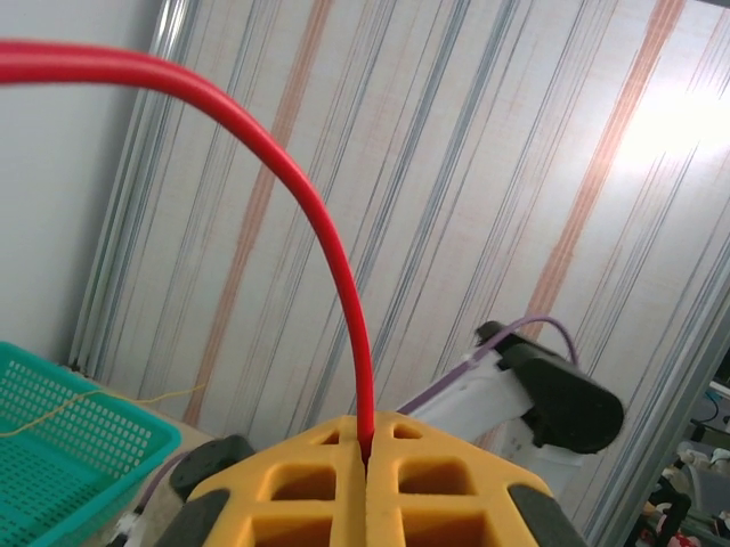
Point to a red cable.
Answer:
[330, 245]

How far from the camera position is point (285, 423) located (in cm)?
84.0

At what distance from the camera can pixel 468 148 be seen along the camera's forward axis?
73.8cm

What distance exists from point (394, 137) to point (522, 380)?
19.98 inches

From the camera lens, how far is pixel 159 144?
0.83m

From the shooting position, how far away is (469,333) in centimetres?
76.7

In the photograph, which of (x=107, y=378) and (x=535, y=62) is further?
(x=107, y=378)

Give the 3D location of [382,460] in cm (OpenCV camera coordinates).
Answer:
(0.4, 3.0, 7.0)

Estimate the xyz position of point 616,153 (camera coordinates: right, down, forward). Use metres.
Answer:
(0.405, -0.186, 0.697)

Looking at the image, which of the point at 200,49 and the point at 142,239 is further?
the point at 142,239

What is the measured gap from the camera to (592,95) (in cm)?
69.5

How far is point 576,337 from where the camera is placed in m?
0.74

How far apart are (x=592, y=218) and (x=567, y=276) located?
0.10 meters

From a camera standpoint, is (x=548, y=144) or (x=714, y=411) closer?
(x=548, y=144)

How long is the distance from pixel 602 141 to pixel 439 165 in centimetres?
25.7

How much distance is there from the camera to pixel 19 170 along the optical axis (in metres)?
0.69

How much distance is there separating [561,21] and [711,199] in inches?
14.29

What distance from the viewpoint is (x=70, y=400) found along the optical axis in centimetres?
63.0
